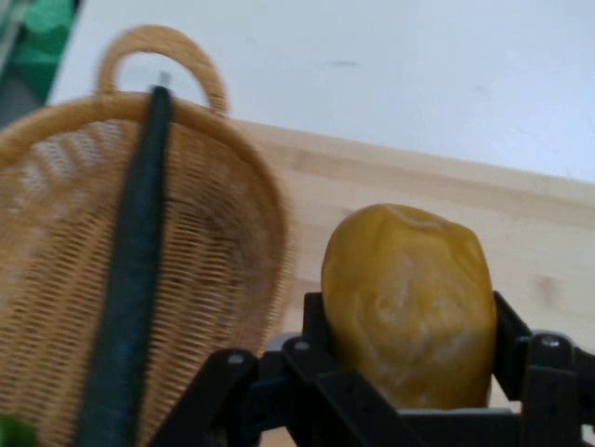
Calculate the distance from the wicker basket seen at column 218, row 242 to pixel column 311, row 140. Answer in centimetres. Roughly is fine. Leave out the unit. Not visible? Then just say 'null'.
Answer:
13
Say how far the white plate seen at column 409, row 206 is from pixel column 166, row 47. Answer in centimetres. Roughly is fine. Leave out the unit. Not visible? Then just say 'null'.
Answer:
null
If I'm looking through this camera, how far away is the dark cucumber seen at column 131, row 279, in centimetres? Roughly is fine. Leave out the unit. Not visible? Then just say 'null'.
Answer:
37
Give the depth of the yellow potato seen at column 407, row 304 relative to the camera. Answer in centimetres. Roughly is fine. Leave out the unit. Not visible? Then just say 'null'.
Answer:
15
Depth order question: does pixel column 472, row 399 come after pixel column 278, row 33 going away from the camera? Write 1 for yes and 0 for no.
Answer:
0
